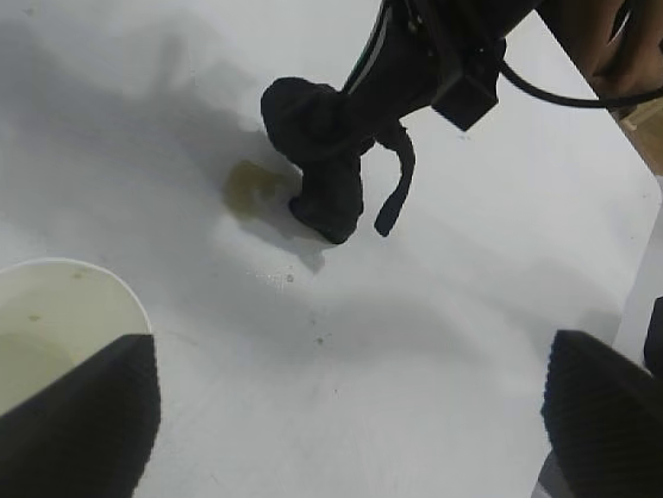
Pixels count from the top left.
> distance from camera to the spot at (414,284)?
44.5 cm
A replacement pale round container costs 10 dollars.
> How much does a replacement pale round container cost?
It costs 10 dollars.
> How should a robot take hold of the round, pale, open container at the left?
Grip it gently by the rim or sides and keep it level in case there is something inside.
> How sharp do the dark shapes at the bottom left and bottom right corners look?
Blurry and out of focus
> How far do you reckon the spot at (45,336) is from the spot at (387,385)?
20.7 cm
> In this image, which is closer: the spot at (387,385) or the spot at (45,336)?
the spot at (45,336)
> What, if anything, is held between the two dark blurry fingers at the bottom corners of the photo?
Nothing
